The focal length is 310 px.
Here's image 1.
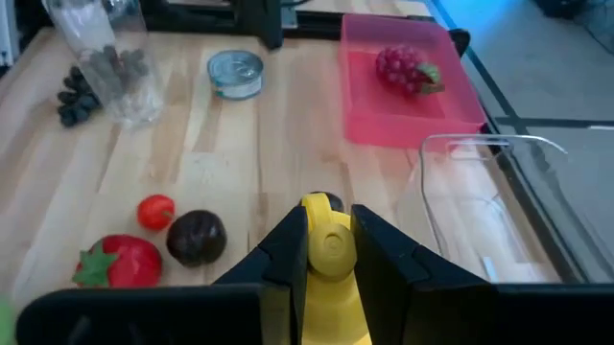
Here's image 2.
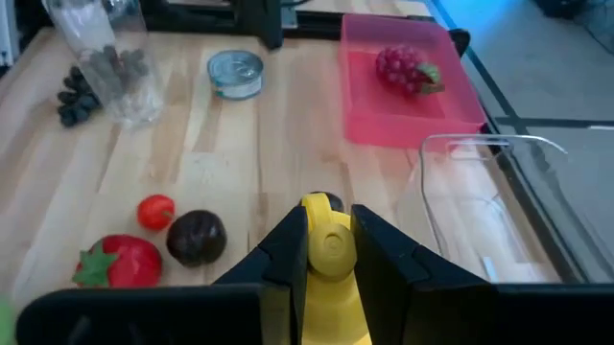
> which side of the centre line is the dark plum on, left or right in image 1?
left
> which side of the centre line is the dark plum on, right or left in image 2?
left
